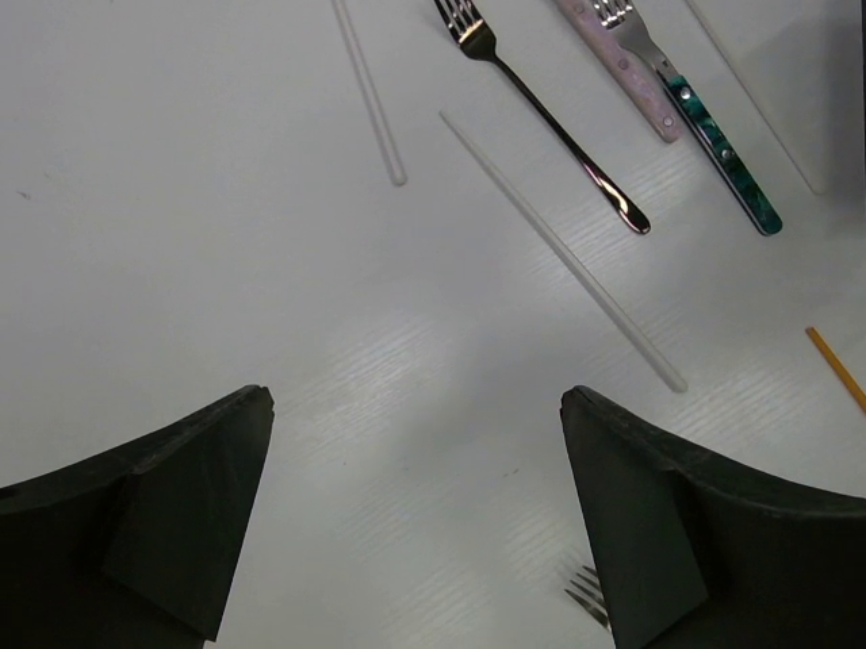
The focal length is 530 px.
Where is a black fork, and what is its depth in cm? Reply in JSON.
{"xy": [474, 34], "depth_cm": 34.0}
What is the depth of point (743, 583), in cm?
6.2
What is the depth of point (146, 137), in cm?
34.6
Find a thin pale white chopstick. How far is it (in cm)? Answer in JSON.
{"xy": [659, 364], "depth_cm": 32.2}
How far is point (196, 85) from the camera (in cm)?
34.7
